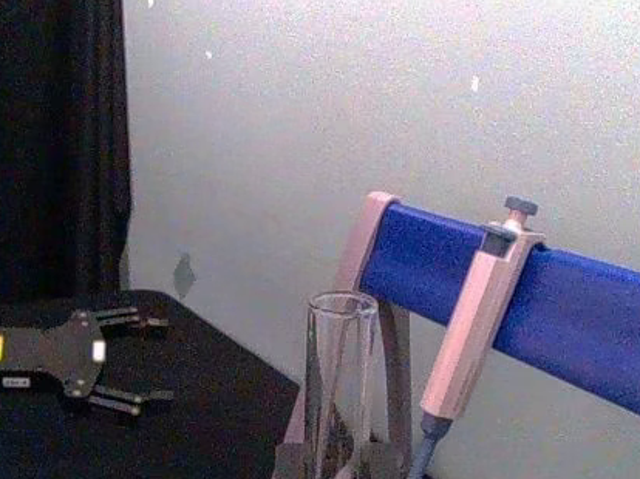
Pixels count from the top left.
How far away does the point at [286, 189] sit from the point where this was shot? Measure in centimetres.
I'd say 71.5 cm.
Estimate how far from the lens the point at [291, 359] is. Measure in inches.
Around 28.9 in.
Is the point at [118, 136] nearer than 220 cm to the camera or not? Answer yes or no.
yes
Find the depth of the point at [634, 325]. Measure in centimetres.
It's roughly 31.1 cm from the lens.
